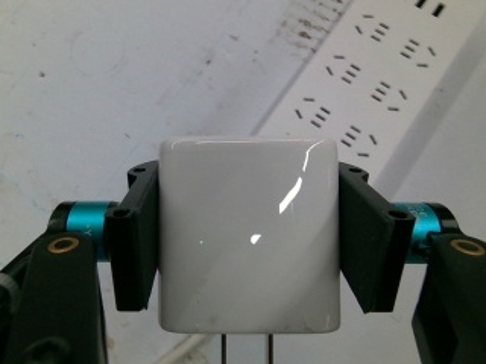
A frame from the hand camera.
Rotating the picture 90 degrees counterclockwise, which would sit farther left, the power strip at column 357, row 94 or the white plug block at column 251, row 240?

the power strip

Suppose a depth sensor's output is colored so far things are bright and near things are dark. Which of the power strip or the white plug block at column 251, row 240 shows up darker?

the white plug block

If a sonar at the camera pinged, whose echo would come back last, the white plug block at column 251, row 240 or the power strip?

the power strip

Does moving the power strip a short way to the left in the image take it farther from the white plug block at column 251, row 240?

no

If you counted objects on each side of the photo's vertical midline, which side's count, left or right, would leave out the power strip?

left

